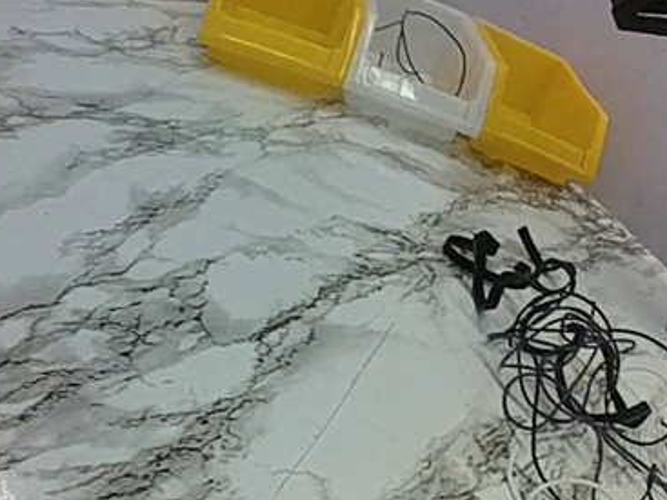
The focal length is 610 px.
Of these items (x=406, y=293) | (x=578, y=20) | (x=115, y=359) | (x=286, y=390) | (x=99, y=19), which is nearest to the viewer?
(x=115, y=359)

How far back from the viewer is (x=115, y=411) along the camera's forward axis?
0.23 metres

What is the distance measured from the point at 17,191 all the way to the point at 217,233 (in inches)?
4.41

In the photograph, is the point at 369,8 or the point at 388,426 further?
the point at 369,8

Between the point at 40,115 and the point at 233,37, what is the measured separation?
168mm

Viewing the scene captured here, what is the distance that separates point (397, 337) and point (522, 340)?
0.09m

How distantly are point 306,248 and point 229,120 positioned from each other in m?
0.13

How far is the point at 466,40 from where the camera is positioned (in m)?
0.55

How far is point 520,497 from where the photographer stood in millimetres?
266

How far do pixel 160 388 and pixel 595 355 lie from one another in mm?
270

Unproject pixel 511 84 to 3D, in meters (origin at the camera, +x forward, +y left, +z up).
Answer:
(0.635, -0.194, 0.181)

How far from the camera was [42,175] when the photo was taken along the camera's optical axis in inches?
12.24

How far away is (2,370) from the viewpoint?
0.22 m

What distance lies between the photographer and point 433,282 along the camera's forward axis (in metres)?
0.37

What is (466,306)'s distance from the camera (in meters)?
0.36

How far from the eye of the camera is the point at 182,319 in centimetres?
27.8

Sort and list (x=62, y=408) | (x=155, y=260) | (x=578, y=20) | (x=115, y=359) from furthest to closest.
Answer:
(x=578, y=20)
(x=155, y=260)
(x=115, y=359)
(x=62, y=408)

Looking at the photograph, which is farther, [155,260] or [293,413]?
[155,260]

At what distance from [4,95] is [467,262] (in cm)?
31.8

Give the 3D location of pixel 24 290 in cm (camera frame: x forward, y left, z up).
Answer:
(25.3, 13.9, -1.9)

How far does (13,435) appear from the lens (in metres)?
0.20

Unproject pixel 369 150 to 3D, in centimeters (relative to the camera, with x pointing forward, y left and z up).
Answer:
(46.1, -2.7, 7.6)

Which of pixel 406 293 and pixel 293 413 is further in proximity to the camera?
pixel 406 293
